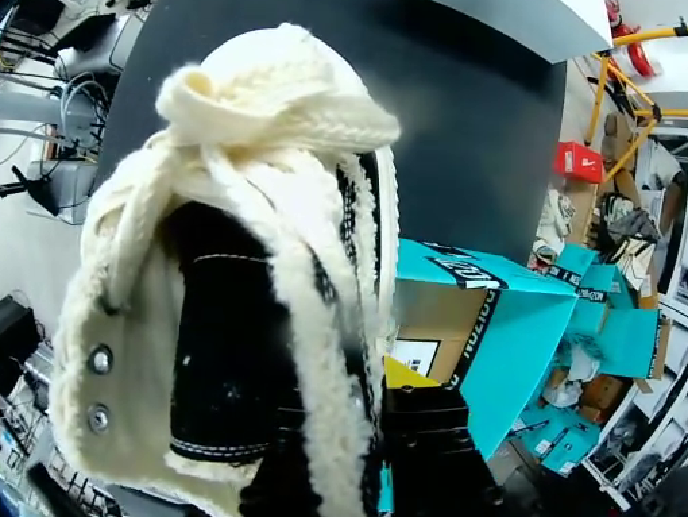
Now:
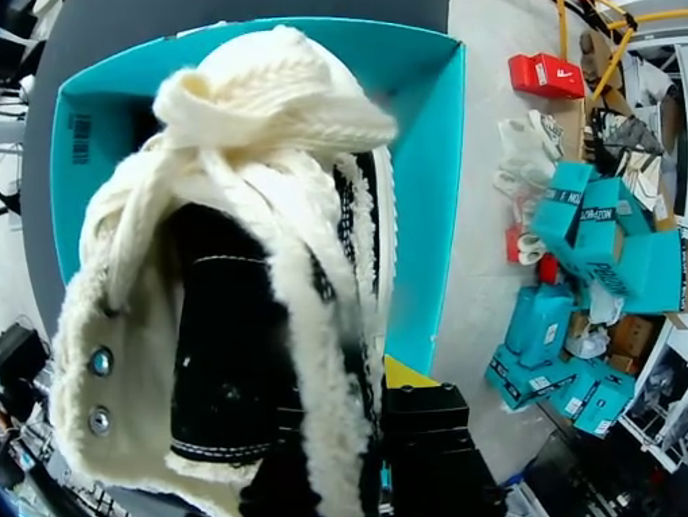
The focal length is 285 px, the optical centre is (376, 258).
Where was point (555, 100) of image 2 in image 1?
[572, 181]
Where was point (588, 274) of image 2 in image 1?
[573, 340]
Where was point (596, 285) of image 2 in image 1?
[579, 349]
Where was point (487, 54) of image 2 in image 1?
hidden
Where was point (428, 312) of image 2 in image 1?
[513, 411]
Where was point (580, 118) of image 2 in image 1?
[592, 199]
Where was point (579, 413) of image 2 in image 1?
[547, 453]
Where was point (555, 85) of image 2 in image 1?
[578, 174]
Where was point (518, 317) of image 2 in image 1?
hidden
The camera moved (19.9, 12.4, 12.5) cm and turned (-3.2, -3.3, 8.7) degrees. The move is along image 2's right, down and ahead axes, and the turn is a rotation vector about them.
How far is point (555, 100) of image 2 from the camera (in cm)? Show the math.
Same point in image 1: (572, 181)
Lens distortion: too large to triangulate
Depth ≈ 104.8 cm
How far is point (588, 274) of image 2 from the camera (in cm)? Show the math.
Same point in image 1: (573, 340)
Lens distortion: too large to triangulate
Depth ≈ 99.9 cm
